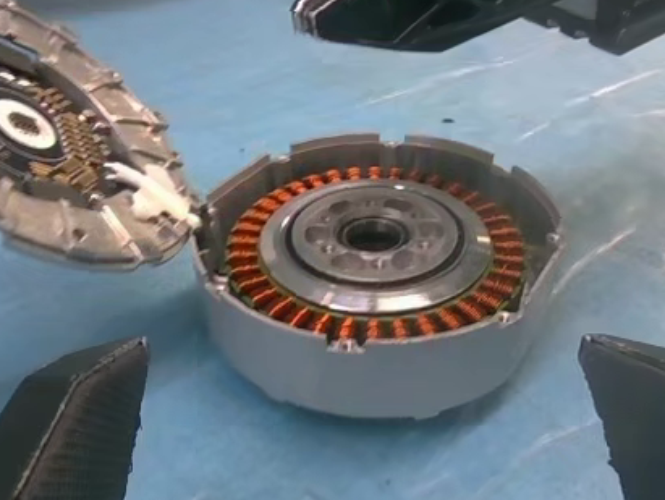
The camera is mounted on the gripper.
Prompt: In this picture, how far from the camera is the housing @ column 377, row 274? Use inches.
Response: Seen from the camera, the housing @ column 377, row 274 lies at a depth of 6.1 in.

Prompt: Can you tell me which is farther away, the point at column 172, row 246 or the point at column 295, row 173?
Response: In terms of distance to the camera, between the point at column 172, row 246 and the point at column 295, row 173 the larger belongs to the point at column 295, row 173.

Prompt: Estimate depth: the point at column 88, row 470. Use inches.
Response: The distance from the camera to the point at column 88, row 470 comes out to 2.9 in.

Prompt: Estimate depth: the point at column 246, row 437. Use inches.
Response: By my estimate, the point at column 246, row 437 is 6.2 in from the camera.

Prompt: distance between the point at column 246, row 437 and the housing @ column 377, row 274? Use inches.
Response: A string stretched from the point at column 246, row 437 to the housing @ column 377, row 274 would measure 2.1 in.

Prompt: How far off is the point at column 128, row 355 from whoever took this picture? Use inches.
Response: Along the camera's viewing axis, the point at column 128, row 355 is 3.6 in out.

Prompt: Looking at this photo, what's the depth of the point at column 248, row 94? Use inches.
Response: From the lens, the point at column 248, row 94 is about 14.1 in away.

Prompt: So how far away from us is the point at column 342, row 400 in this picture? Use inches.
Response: The distance from the camera to the point at column 342, row 400 is 5.6 in.

